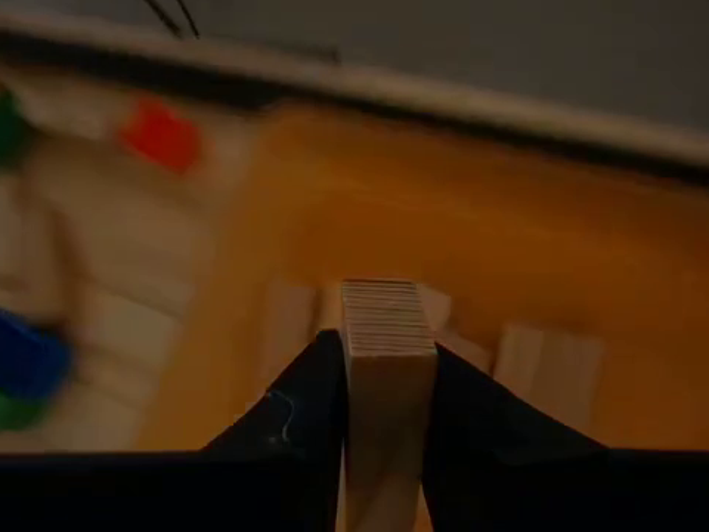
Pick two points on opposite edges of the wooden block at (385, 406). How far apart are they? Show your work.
Actual size ~ 1.3 cm
Endpoints: (349, 406), (429, 406)
Size in the image = 429 - 349 = 80 px
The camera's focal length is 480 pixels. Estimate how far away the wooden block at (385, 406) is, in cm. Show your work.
Depth = focal length * actual size / size in the image = 480 * 1.3 / 80 = 7.8 cm
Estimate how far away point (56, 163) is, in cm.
32.4
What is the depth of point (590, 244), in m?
0.22
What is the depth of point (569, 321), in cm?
22.1
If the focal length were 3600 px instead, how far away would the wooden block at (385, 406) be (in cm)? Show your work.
Depth = focal length * actual size / size in the image = 3600 * 1.3 / 80 = 58.5 cm
